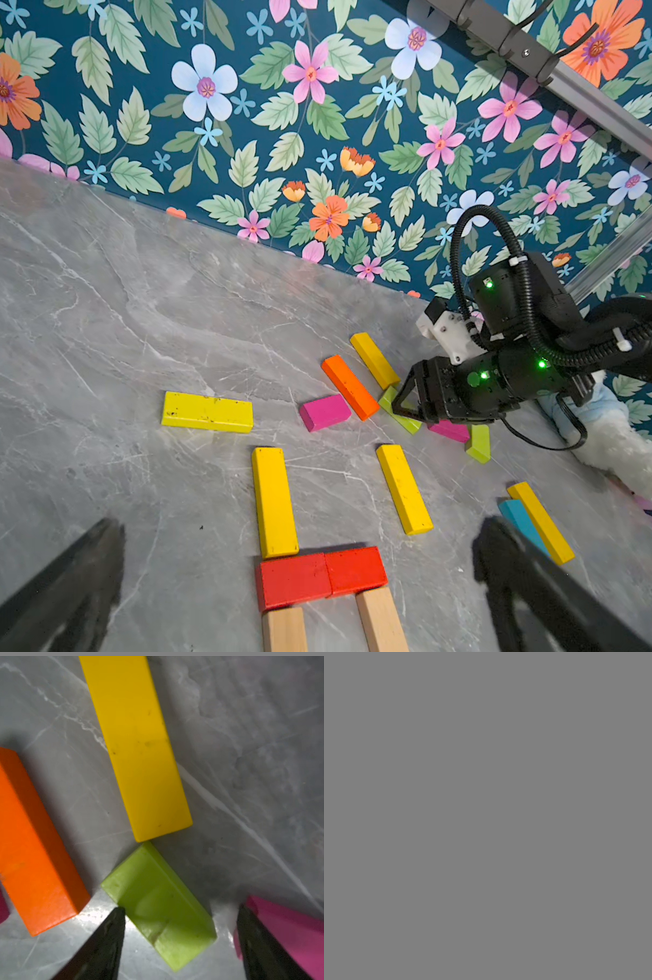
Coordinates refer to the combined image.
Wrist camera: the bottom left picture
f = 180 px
If the jaws kept going straight ahead, would they pass within 40mm of the yellow bar at 135,748?
[A] No
[B] Yes
[A]
If the jaws kept going straight ahead, would they pass within 40mm of the orange block at 11,838?
[A] No
[B] Yes
[A]
If the jaws kept going straight ahead, would they pass within 35mm of the short lime block at 155,897?
[A] No
[B] Yes
[B]
How do I get my jaws over to the magenta block at 301,939? Need all three directions.
[A] right 68mm; down 12mm; back 3mm
[B] left 68mm; down 12mm; back 3mm
[A]
After a 13mm push forward along its pointing axis, is the end effector still shy of the yellow bar at 135,748?
[A] Yes
[B] No
[A]
